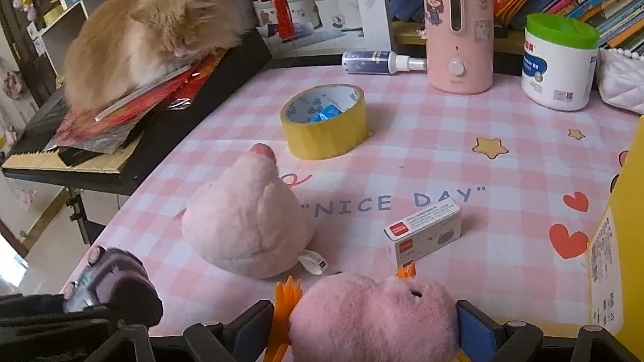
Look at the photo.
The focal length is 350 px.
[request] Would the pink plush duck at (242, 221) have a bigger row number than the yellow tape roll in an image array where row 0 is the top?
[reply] yes
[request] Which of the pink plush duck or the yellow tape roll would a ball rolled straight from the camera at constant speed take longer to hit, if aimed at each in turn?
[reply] the yellow tape roll
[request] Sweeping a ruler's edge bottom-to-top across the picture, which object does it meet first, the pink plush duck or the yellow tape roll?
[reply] the pink plush duck
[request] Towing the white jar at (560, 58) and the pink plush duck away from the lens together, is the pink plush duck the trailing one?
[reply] yes
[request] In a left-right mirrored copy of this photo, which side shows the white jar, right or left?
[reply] left
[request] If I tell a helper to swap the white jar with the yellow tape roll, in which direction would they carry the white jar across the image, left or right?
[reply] left
